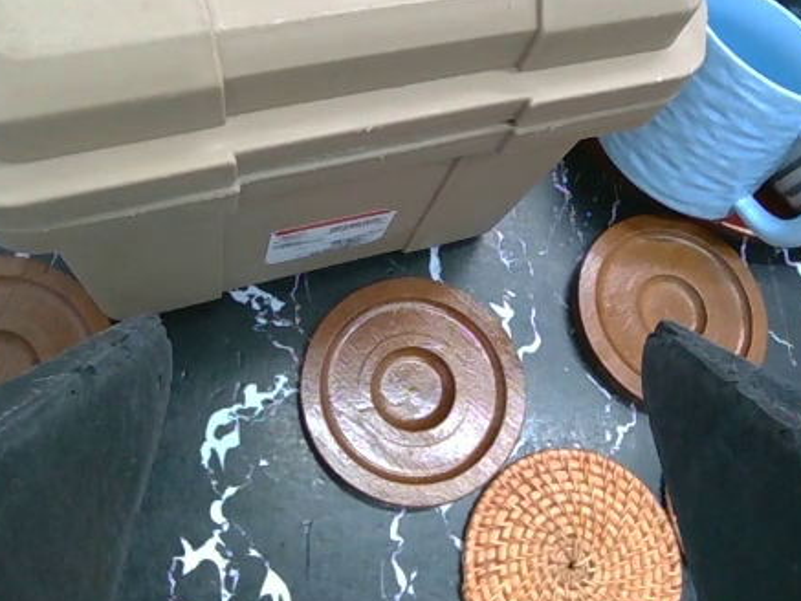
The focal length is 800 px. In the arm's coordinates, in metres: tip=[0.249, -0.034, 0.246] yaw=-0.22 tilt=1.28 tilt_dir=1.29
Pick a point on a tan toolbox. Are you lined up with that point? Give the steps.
Tan toolbox: at (272, 13)
Where the gripper would land, going straight down: (298, 472)
Offset right in the picture: about -0.030 m
Offset up in the picture: about 0.084 m
Picture right, in the arm's axes = (cos(yaw), sin(yaw)) = (cos(-0.22), sin(-0.22)) = (0.976, -0.218)
Picture up, in the arm's axes = (-sin(yaw), cos(yaw)) = (0.218, 0.976)
Move = offset right * picture right + offset up * picture up = -0.030 * (0.976, -0.218) + 0.084 * (0.218, 0.976) = (-0.011, 0.089) m
Target = tip + move = (0.249, -0.034) + (-0.011, 0.089) = (0.238, 0.055) m
Distance to move = sqrt((-0.011)^2 + 0.089^2) = 0.090 m
Lined up (within 0.02 m)? 0.090 >= 0.02, so no
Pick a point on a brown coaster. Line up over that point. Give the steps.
Brown coaster: at (411, 371)
Where the gripper would land, going straight down: (298, 472)
Offset right in the picture: about 0.051 m
Offset up in the picture: about 0.048 m
Picture right, in the arm's axes = (cos(yaw), sin(yaw)) = (cos(-0.22), sin(-0.22)) = (0.976, -0.218)
Picture up, in the arm's axes = (-sin(yaw), cos(yaw)) = (0.218, 0.976)
Move = offset right * picture right + offset up * picture up = 0.051 * (0.976, -0.218) + 0.048 * (0.218, 0.976) = (0.060, 0.036) m
Target = tip + move = (0.249, -0.034) + (0.060, 0.036) = (0.309, 0.002) m
Distance to move = sqrt(0.060^2 + 0.036^2) = 0.070 m
Lined up already (within 0.02 m)? 0.070 >= 0.02, so no
